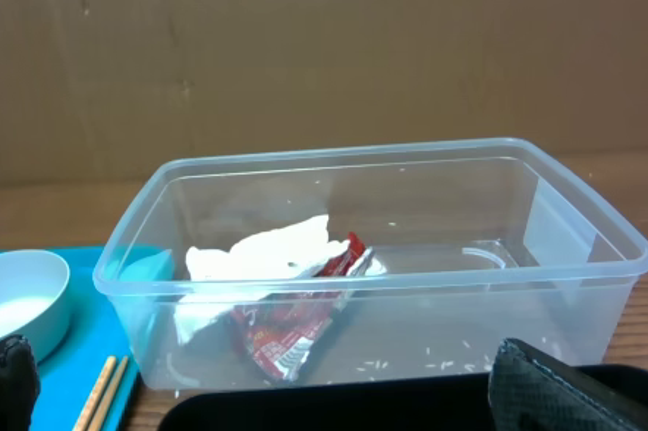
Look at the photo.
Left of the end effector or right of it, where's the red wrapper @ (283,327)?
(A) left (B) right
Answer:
(B)
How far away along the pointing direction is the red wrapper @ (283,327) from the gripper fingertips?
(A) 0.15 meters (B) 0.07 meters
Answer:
(A)
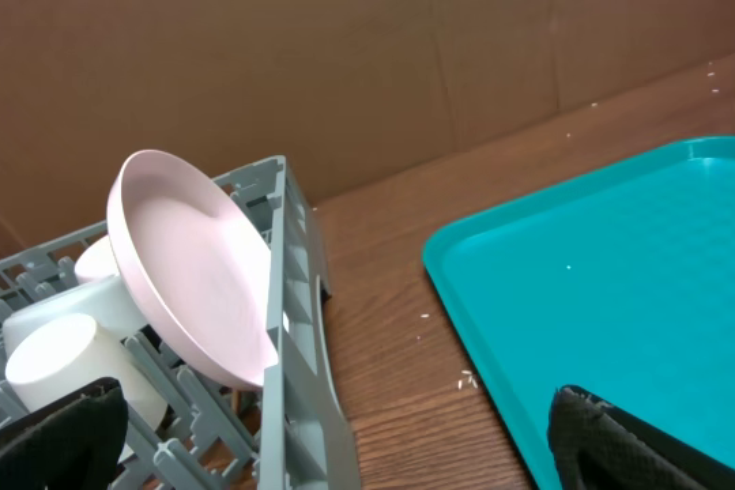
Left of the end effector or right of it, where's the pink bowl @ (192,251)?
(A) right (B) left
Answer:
(B)
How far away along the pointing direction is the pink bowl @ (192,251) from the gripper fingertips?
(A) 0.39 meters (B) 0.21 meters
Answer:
(B)
